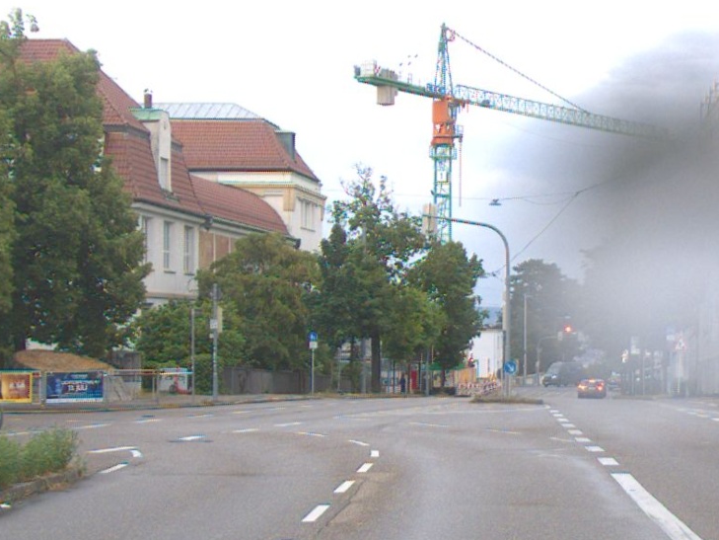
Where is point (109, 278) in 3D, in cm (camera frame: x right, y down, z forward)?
(-918, 35, 6070)

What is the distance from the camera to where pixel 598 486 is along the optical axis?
1804 cm

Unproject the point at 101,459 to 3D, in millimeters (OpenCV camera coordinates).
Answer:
(-3643, 2578, 23107)

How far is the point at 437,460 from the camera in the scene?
73.0 ft

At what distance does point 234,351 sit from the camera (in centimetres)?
6863

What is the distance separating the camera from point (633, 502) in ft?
52.5

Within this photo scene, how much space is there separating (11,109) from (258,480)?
43.7m

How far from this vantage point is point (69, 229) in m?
59.1

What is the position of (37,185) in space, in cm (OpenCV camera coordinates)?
(-1163, -293, 6005)

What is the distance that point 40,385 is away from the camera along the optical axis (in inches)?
2082

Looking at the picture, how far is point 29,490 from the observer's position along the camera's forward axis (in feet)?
57.5

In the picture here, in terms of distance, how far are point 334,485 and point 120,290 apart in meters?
42.9

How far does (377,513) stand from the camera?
14.9 meters

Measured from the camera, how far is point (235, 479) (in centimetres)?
1954
